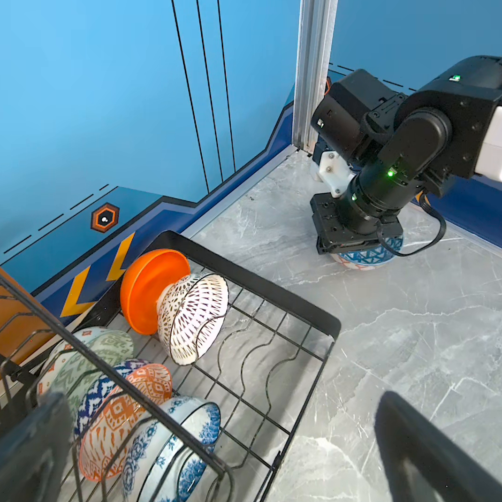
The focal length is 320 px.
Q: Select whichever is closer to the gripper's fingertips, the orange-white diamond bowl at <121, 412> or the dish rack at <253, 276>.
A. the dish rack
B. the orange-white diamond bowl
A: B
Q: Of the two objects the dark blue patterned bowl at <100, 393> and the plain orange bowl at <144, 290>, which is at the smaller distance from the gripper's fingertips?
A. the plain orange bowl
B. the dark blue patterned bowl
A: B
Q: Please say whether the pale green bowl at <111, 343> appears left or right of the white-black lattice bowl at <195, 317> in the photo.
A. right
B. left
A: B
